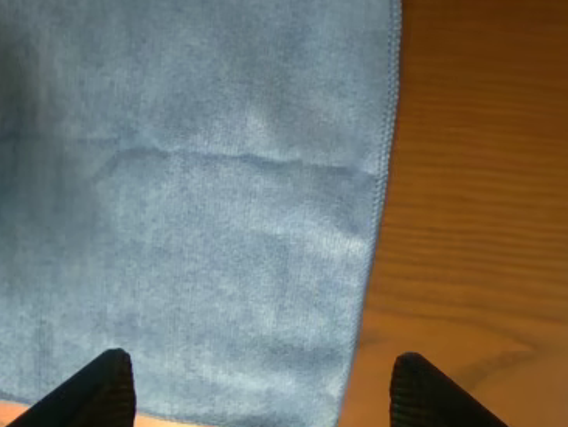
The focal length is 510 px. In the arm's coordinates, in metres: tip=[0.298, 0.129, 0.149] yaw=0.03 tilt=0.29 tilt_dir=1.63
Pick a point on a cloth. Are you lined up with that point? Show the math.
Cloth: at (83, 104)
Going straight down, the gripper lands at: (264, 232)
Gap right in the image ≈ -0.089 m
Gap up in the image ≈ 0.063 m
Image right, in the arm's axes = (cos(yaw), sin(yaw)) = (cos(0.03), sin(0.03)) = (1.000, 0.030)
Image up, in the arm's axes = (-sin(yaw), cos(yaw)) = (-0.030, 1.000)
Move = gap right × image right + gap up × image up = -0.089 × (1.000, 0.030) + 0.063 × (-0.030, 1.000) = (-0.091, 0.060) m
Goal = tip + move = (0.298, 0.129) + (-0.091, 0.060) = (0.207, 0.189) m
Length of the move = √((-0.091)² + 0.060²) = 0.109 m
Lined up (within 0.02 m)? 0.109 ≥ 0.02, so no
